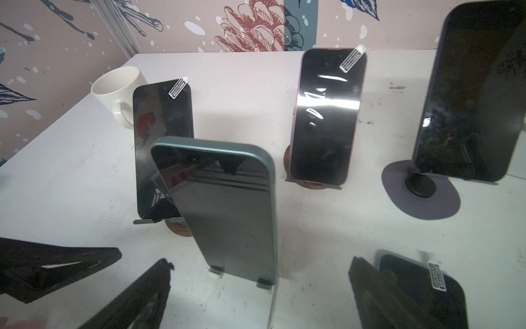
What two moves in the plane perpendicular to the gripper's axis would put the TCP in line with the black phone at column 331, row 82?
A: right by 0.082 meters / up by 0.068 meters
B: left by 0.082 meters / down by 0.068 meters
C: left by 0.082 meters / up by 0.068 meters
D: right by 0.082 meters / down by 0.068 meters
A
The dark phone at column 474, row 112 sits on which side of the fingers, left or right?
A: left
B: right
B
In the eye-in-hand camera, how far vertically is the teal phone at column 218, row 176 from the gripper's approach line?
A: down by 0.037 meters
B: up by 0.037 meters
B
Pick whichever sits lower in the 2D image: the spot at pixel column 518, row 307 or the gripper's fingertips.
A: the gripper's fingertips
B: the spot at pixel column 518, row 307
B
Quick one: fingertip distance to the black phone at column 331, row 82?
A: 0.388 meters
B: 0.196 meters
B
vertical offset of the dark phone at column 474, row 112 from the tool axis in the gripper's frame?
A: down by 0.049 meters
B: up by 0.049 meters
B
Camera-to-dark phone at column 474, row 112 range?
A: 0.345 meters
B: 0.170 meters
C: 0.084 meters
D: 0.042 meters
B
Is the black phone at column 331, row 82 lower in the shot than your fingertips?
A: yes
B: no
B
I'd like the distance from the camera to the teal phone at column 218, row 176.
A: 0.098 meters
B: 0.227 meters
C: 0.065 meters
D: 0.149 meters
A
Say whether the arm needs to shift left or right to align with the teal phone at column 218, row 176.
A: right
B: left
B
